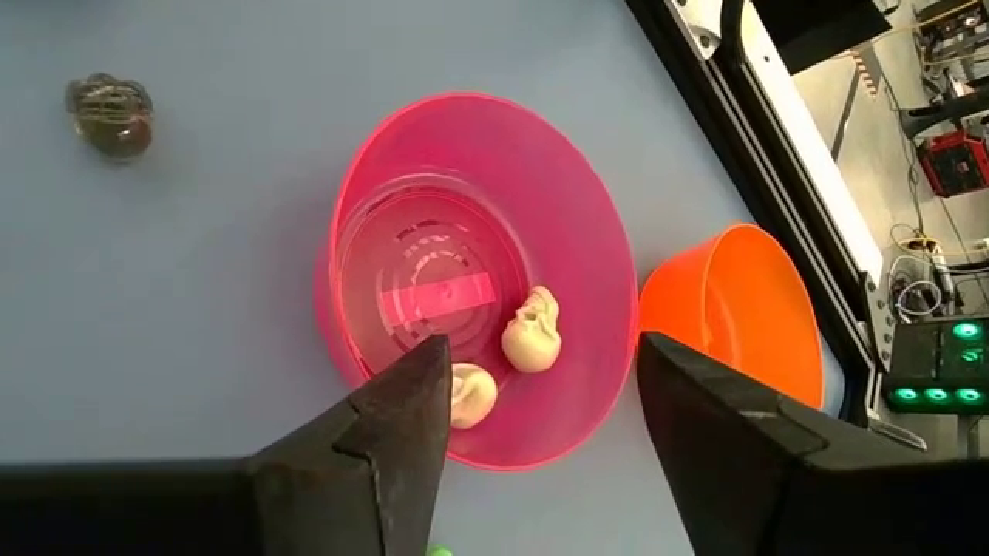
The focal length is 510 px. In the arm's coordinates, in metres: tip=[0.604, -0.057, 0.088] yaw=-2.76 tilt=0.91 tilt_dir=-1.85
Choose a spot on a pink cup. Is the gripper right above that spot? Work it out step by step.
Pink cup: at (475, 216)
Spot straight below the gripper: (373, 388)
Gap right in the image ≈ 0.036 m
Gap up in the image ≈ 0.071 m
Image right, in the arm's axes = (cos(yaw), sin(yaw)) = (cos(-2.76), sin(-2.76)) = (-0.928, -0.372)
Image up, in the arm's axes = (-sin(yaw), cos(yaw)) = (0.372, -0.928)
Move = gap right · image right + gap up · image up = 0.036 · (-0.928, -0.372) + 0.071 · (0.372, -0.928) = (-0.007, -0.079) m
Goal = tip + move = (0.604, -0.057) + (-0.007, -0.079) = (0.597, -0.136) m
Length of the move = √((-0.007)² + (-0.079)²) = 0.079 m
Lined up (within 0.02 m)? 0.079 ≥ 0.02, so no
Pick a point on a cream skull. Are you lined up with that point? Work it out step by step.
Cream skull: at (530, 337)
Spot straight below the gripper: (373, 388)
Gap right in the image ≈ 0.053 m
Gap up in the image ≈ 0.021 m
Image right, in the arm's axes = (cos(yaw), sin(yaw)) = (cos(-2.76), sin(-2.76)) = (-0.928, -0.372)
Image up, in the arm's axes = (-sin(yaw), cos(yaw)) = (0.372, -0.928)
Move = gap right · image right + gap up · image up = 0.053 · (-0.928, -0.372) + 0.021 · (0.372, -0.928) = (-0.041, -0.039) m
Goal = tip + move = (0.604, -0.057) + (-0.041, -0.039) = (0.563, -0.096) m
Length of the move = √((-0.041)² + (-0.039)²) = 0.057 m
Lined up (within 0.02 m)? 0.057 ≥ 0.02, so no
